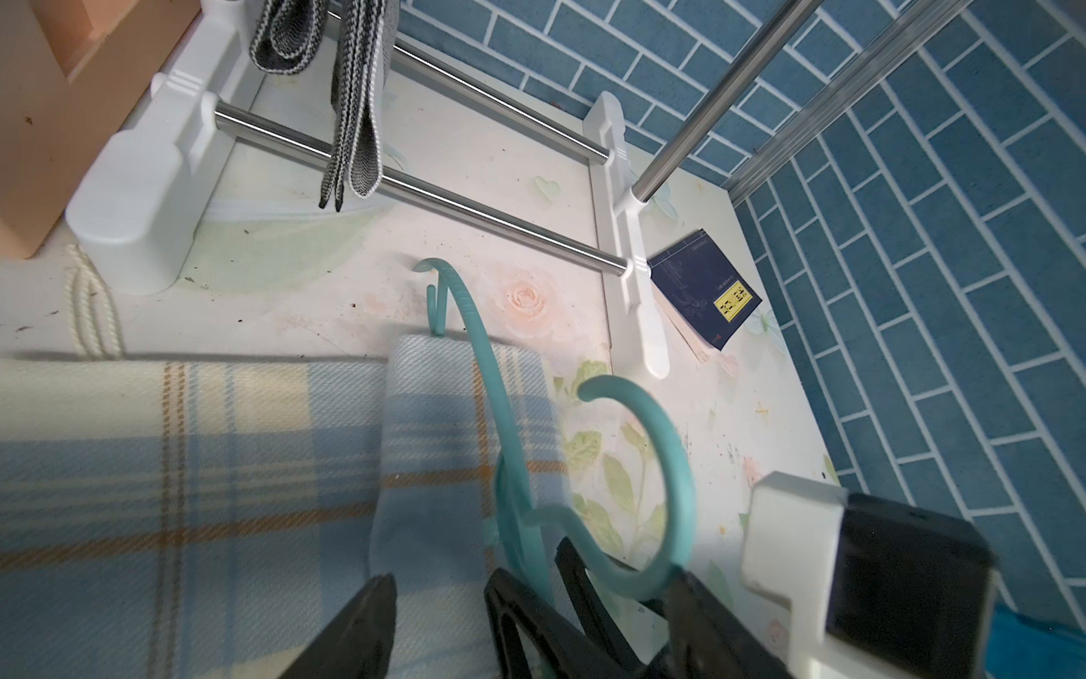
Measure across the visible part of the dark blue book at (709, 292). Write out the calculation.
Physical size: about 13.2 cm
Edges: (670, 247), (739, 327)
Size in the image = sqrt((739 - 670)^2 + (327 - 247)^2) = 106 px
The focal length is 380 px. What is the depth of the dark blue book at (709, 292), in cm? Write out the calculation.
Distance from the camera = focal length * physical size / size in the image = 380 * 13.2 / 106 = 47.3 cm
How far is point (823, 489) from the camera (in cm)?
10.0
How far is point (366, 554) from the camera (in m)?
0.209
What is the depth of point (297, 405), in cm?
21.8
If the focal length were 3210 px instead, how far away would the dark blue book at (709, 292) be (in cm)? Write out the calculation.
Distance from the camera = focal length * physical size / size in the image = 3210 * 13.2 / 106 = 399.7 cm
